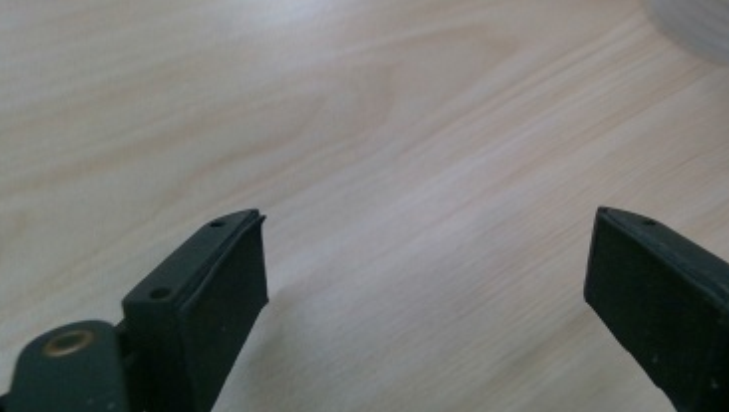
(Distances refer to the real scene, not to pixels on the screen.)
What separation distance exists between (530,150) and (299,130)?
0.283 feet

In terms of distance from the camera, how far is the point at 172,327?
0.07 meters

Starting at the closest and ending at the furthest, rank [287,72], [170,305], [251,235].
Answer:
[170,305] → [251,235] → [287,72]

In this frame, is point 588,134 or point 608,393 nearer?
point 608,393

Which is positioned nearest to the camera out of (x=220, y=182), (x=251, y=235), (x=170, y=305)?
(x=170, y=305)

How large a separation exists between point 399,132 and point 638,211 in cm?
9.1

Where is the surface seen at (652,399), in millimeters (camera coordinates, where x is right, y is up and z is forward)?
(84, -57, 122)

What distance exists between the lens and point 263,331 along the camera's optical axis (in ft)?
0.42

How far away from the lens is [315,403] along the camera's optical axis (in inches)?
4.72

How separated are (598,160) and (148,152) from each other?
0.534 feet

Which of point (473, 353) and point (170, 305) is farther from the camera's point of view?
point (473, 353)

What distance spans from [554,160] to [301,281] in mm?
102

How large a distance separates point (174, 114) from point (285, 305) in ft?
0.27

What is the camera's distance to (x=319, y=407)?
11.9 cm

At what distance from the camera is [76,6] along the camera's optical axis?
7.05 inches

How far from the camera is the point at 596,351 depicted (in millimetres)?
128

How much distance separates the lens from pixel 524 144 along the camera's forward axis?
16.1cm

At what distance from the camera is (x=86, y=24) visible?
0.17m

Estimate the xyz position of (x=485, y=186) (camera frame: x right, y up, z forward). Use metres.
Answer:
(0.043, 0.007, 0.152)

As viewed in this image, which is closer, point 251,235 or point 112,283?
point 251,235

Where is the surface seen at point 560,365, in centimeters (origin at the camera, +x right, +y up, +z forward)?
(5.9, -4.8, 12.6)

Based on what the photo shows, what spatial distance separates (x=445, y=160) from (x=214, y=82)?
92 millimetres

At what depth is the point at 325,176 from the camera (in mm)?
151
